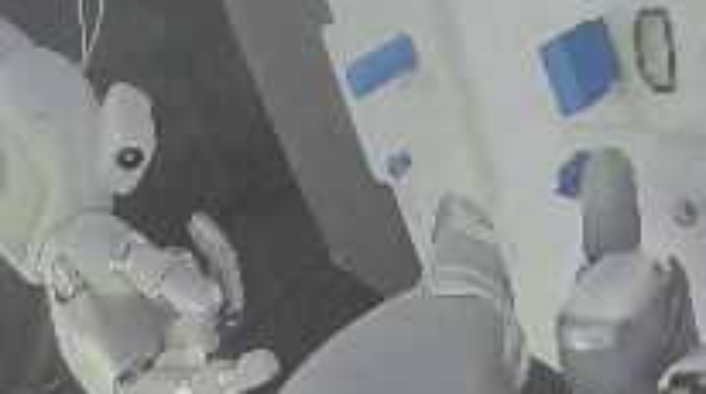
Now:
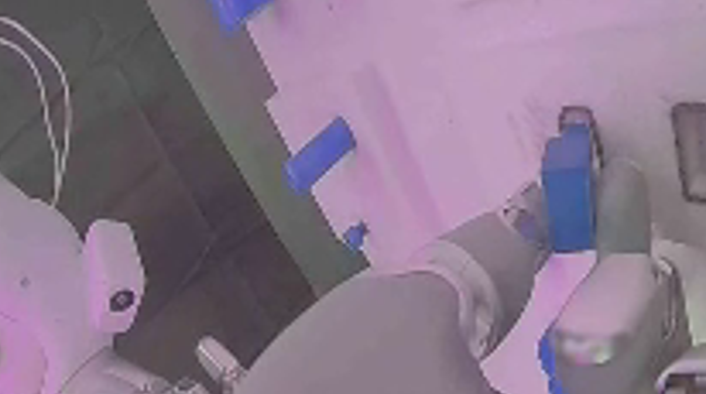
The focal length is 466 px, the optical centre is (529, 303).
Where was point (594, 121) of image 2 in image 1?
[669, 23]
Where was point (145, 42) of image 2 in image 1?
out of view
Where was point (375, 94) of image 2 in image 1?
[445, 11]
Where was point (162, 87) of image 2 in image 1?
[198, 34]
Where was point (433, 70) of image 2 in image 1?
out of view
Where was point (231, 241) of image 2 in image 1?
[248, 199]
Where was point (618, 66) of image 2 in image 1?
out of view
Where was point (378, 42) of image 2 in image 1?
out of view
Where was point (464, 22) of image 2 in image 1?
out of view
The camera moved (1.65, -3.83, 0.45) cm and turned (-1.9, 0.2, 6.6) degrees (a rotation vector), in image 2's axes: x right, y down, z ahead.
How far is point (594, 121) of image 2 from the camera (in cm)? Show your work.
In image 1: (669, 23)
Lens distortion: too large to triangulate
Depth ≈ 12.9 cm
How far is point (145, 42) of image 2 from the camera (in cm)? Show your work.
In image 1: out of view, so can't triangulate
Depth ≈ 75.0 cm
